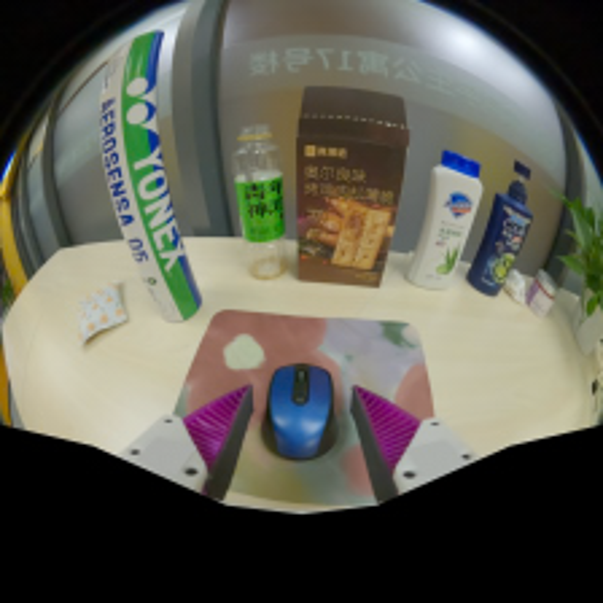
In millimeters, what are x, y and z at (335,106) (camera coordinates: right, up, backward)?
(33, 196, -173)

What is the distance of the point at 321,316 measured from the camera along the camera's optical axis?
0.287 meters

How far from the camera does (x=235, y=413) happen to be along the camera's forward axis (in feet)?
0.413

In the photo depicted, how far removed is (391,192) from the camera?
0.226 metres

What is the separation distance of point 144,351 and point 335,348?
23.7 centimetres

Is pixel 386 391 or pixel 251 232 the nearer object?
pixel 386 391

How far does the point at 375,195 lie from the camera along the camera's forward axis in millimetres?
232

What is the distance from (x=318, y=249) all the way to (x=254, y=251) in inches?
3.40

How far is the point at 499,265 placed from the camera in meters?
0.267

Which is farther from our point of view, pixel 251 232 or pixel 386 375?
pixel 251 232

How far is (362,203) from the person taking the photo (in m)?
0.242

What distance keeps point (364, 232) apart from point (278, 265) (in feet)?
0.420

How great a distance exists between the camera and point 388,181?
0.218 m

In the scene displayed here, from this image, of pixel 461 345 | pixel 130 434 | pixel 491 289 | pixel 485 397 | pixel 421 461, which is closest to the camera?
pixel 421 461

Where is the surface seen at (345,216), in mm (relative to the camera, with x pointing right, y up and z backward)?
(51, 97, -257)

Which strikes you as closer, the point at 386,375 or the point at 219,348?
the point at 386,375

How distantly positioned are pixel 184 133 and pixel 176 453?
1.584 feet

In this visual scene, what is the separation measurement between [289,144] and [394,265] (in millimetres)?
307

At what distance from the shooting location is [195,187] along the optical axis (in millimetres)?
400

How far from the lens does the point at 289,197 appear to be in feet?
1.567

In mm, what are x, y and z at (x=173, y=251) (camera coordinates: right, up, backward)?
(-142, 54, -229)

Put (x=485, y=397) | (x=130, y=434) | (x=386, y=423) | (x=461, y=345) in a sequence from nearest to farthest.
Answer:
(x=386, y=423)
(x=130, y=434)
(x=485, y=397)
(x=461, y=345)

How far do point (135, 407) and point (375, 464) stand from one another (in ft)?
0.797
